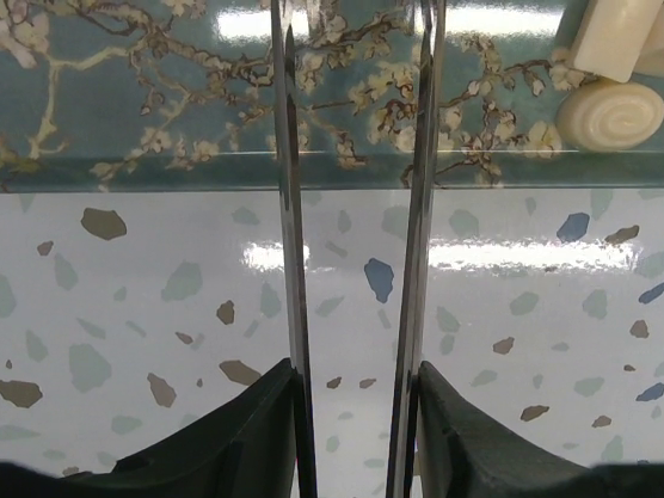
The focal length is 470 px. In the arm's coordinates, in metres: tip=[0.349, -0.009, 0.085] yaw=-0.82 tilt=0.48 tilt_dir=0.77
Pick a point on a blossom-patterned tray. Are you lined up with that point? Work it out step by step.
Blossom-patterned tray: pixel (142, 94)
Where the gripper would land: (364, 289)
Offset right in the picture ≈ -0.084 m
Offset up in the picture ≈ 0.083 m
Picture right, in the arm's axes = (cos(yaw), sin(yaw)) = (cos(-0.82), sin(-0.82)) = (0.682, -0.731)
Picture up, in the arm's axes = (-sin(yaw), cos(yaw)) = (0.731, 0.682)
Move = offset right × picture right + offset up × picture up = -0.084 × (0.682, -0.731) + 0.083 × (0.731, 0.682) = (0.003, 0.118) m
New position = tip + move = (0.349, -0.009) + (0.003, 0.118) = (0.352, 0.109) m
Distance to move = √(0.003² + 0.118²) = 0.118 m
Lined up (within 0.02 m)? 0.118 ≥ 0.02, so no
